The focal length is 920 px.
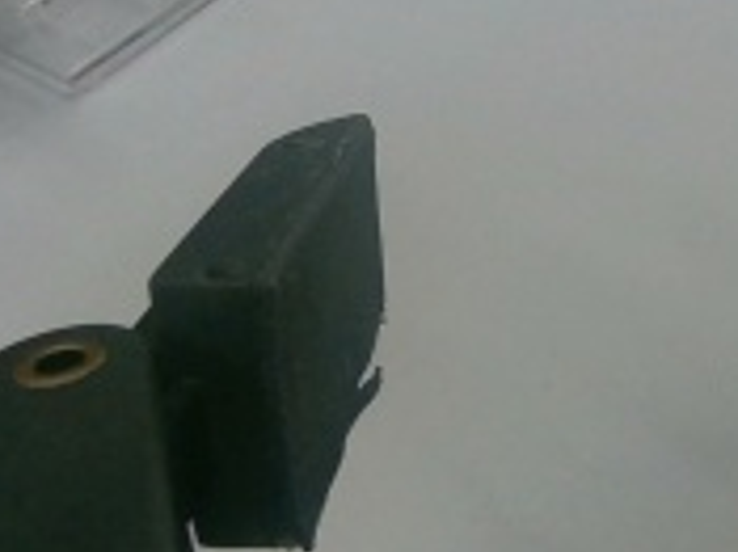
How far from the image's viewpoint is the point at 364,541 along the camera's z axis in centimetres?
19.1

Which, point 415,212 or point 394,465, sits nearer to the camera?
point 394,465

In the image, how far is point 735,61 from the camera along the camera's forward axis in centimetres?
24.9

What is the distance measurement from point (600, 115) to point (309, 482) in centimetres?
19.1

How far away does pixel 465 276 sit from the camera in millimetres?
225

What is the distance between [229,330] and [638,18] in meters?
0.23

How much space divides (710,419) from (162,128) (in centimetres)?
18.1

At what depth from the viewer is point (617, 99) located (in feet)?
0.82

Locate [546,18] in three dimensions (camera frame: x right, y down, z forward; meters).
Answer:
(0.055, -0.081, 0.280)

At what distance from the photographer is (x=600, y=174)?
23.5 centimetres

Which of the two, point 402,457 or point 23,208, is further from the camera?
point 23,208

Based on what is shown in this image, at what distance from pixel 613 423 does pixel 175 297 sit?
0.14 meters

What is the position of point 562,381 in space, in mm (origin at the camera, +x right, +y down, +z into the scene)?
(43, 23, 201)

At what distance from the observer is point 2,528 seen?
6.1 centimetres

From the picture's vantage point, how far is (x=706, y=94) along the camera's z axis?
244 mm

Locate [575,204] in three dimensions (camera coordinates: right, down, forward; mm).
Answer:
(53, -18, 231)

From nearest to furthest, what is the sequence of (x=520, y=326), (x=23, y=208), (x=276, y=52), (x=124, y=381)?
(x=124, y=381) → (x=520, y=326) → (x=23, y=208) → (x=276, y=52)

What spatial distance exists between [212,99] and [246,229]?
220mm

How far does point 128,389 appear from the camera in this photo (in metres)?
0.07

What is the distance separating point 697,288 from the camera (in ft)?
0.68

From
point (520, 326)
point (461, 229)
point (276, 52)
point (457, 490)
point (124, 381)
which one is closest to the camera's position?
point (124, 381)

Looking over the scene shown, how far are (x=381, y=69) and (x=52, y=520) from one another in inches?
9.30

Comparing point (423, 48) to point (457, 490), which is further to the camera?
point (423, 48)
